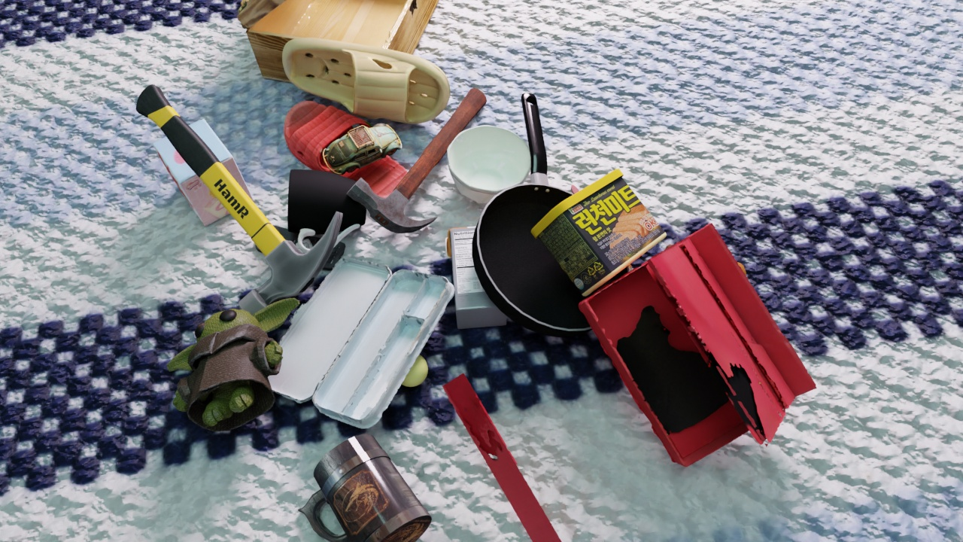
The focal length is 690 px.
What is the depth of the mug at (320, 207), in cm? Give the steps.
Endpoints: (287, 212), (366, 212)
True size ~ 10.4 cm
Apparent size = 366 - 287 = 79 px
Distance from the camera = focal length * true size / apparent size = 690 * 10.4 / 79 = 90.8 cm
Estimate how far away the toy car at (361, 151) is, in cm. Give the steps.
Endpoints: (323, 162), (395, 131)
True size ~ 10.6 cm
Apparent size = sqrt((395 - 323)**2 + (162 - 131)**2) = 78 px
Distance from the camera = focal length * true size / apparent size = 690 * 10.6 / 78 = 93.8 cm
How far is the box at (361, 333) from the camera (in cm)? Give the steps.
Endpoints: (406, 269), (325, 415)
True size ~ 19.9 cm
Apparent size = sqrt((406 - 325)**2 + (415 - 269)**2) = 167 px
Distance from the camera = focal length * true size / apparent size = 690 * 19.9 / 167 = 82.2 cm
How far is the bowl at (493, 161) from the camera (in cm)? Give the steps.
Endpoints: (448, 165), (530, 165)
True size ~ 11.5 cm
Apparent size = 530 - 448 = 82 px
Distance from the camera = focal length * true size / apparent size = 690 * 11.5 / 82 = 96.8 cm
